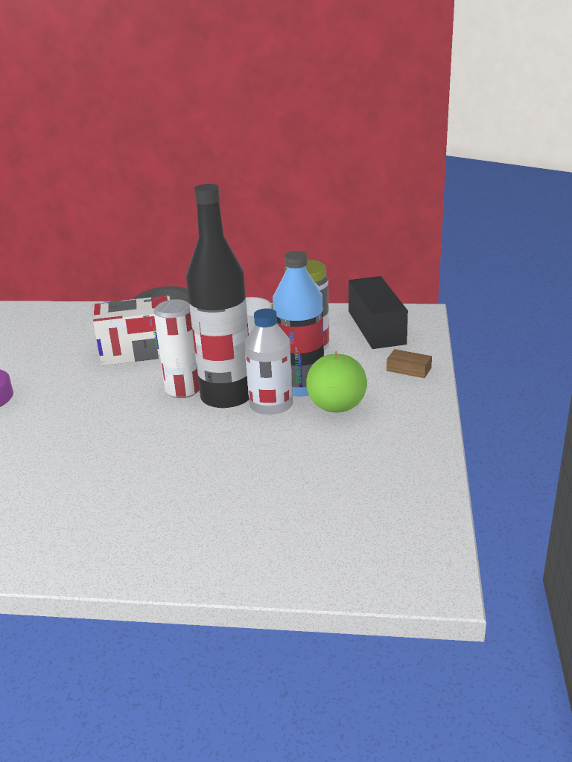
Query: How do the spot at (226, 35) and the spot at (505, 423) compare, which is closer to the camera?
Result: The spot at (226, 35).
Query: Need depth of the box at (377, 312) from the camera.
Result: 4.0 feet.
Query: How far is the bottle at (268, 365) from me, looking through this camera?
Result: 3.5 feet.
Query: Please report the distance between the lens and the spot at (228, 213).
Result: 5.6 feet.
Query: Calculate the distance from the box at (377, 312) to the bottle at (268, 365).
Result: 0.8 feet.
Query: Need depth of the spot at (166, 333) from the camera.
Result: 3.6 feet.
Query: Please tell me whether the spot at (39, 508) or the spot at (524, 422) is farther from the camera.
Result: The spot at (524, 422).
